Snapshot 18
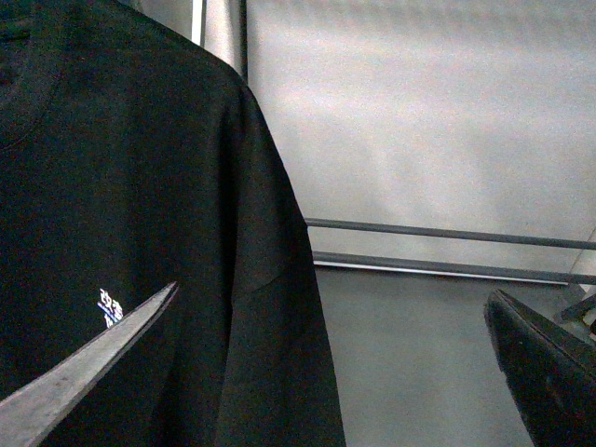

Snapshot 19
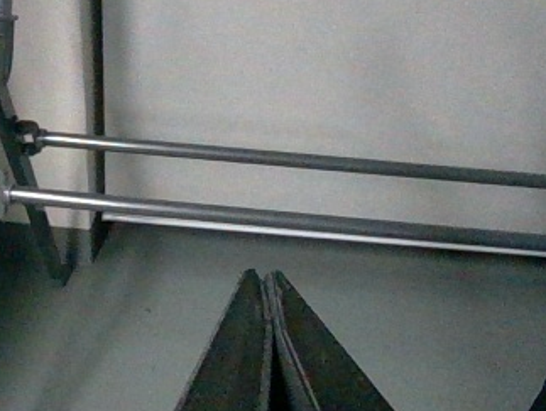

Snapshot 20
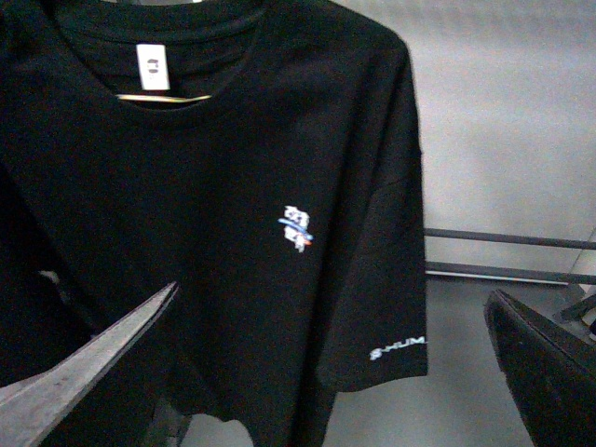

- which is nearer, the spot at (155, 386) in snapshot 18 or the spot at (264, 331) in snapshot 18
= spot at (155, 386) in snapshot 18
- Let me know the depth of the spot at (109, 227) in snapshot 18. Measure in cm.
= 22.0
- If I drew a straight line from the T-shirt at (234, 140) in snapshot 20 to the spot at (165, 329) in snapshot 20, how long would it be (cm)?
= 22.5
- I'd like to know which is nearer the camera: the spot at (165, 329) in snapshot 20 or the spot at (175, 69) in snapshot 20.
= spot at (165, 329) in snapshot 20
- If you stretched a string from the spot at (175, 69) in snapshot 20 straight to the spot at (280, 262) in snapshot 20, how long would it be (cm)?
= 19.3
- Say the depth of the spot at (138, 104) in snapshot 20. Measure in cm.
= 27.7
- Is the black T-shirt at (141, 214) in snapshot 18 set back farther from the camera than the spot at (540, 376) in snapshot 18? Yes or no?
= yes
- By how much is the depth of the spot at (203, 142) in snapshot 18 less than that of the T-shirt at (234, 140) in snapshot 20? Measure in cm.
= 9.3
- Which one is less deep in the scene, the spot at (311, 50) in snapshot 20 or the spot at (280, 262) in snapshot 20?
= spot at (311, 50) in snapshot 20
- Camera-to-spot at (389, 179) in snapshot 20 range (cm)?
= 29.2
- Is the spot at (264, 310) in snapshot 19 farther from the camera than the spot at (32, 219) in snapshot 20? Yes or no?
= no
